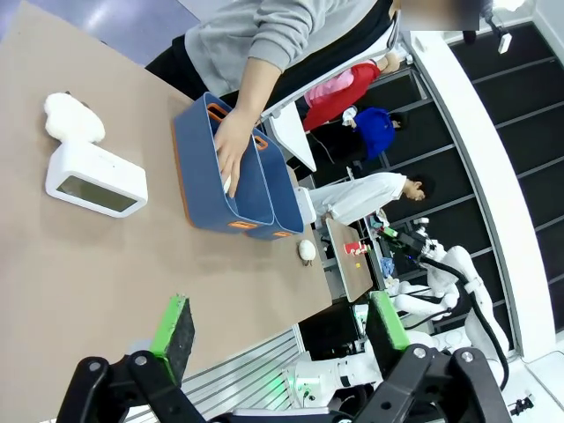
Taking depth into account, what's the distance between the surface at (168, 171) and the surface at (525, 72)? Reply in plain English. Somewhere around 4.797 m.
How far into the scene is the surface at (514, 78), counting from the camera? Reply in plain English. 3.233 m or so.
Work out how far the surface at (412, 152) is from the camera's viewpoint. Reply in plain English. The depth is 3.925 m.
